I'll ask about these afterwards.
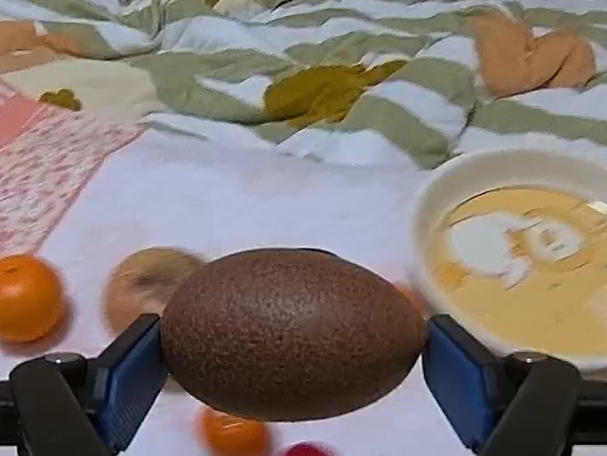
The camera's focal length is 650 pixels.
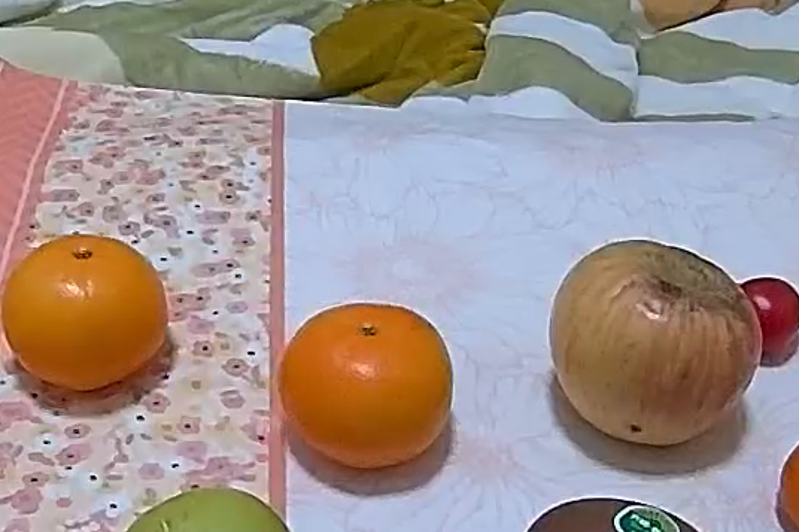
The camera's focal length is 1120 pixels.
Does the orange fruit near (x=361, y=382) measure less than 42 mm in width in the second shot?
No.
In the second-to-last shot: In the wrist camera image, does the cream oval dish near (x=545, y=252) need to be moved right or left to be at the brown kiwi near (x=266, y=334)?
left
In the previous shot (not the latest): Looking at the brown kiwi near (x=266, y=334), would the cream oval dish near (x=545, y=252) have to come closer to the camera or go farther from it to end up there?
closer
